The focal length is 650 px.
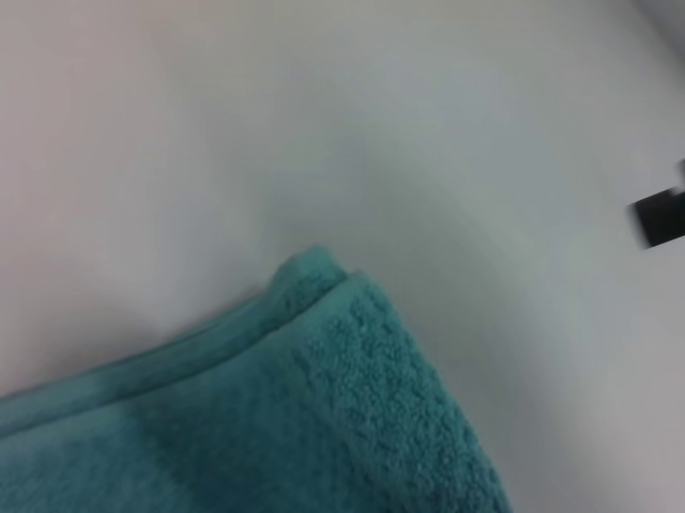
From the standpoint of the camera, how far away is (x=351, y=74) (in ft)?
0.904

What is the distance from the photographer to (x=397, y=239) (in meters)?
0.261

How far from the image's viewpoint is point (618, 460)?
27.4 cm

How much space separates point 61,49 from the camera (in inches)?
9.09

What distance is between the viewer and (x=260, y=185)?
24.4 centimetres

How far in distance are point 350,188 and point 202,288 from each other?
0.072 meters

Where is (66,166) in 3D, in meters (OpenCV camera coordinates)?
(-0.091, -0.033, 0.219)

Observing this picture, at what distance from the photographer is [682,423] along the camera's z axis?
296 mm

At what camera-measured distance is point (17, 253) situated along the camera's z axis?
0.673 feet

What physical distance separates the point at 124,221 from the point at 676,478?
25.2 cm

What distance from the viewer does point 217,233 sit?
9.14 inches

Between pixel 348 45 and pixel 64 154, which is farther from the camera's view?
pixel 348 45

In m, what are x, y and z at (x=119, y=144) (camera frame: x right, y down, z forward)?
(-0.077, -0.041, 0.228)

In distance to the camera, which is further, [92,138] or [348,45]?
[348,45]

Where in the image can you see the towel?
(322,429)

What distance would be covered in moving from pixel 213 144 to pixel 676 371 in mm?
229

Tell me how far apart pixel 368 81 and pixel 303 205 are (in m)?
0.068
